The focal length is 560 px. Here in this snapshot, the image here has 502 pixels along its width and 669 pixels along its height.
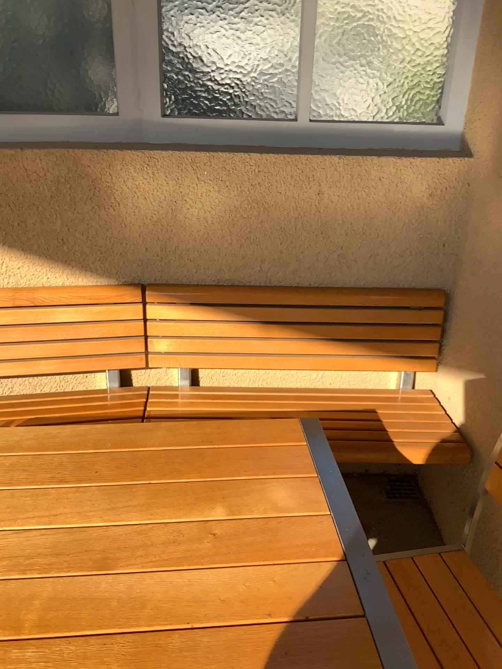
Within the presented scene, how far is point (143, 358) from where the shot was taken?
2.02 m

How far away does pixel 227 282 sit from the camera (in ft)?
6.60

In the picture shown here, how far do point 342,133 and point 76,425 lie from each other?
1332mm

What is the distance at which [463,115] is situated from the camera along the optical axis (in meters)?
1.87

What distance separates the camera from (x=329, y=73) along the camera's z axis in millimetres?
1905

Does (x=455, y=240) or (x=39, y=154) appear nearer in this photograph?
(x=39, y=154)

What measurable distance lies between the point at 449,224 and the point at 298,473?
1.17 m

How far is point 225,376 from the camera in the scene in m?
2.09

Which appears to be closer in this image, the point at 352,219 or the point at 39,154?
the point at 39,154

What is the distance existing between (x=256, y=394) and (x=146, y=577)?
44.9 inches

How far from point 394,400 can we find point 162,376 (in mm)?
863

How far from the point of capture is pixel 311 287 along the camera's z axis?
2012 millimetres

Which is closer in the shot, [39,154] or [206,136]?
[39,154]

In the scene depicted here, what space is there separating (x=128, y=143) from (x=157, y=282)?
48cm

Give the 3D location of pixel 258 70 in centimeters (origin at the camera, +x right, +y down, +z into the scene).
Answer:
(2, -89, 190)

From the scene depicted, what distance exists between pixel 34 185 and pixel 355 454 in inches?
53.1

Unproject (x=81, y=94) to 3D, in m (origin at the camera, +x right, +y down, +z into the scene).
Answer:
(-0.58, -0.81, 1.90)

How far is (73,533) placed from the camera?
100 cm

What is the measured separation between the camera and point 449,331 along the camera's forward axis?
6.65ft

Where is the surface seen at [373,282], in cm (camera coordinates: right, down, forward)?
(44, -18, 203)

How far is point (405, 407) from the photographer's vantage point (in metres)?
2.01
